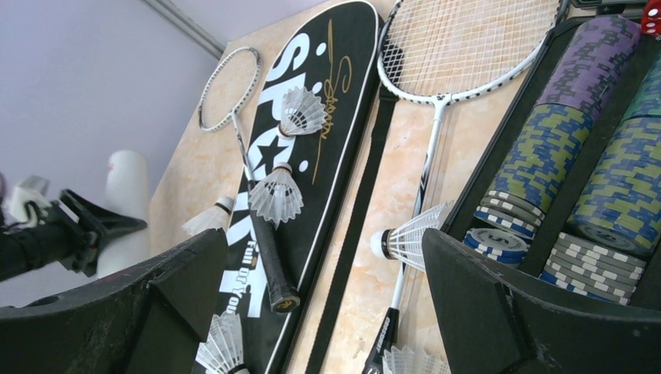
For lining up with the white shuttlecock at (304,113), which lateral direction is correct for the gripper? left
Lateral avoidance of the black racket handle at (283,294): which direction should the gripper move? right
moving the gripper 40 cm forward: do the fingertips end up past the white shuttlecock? yes
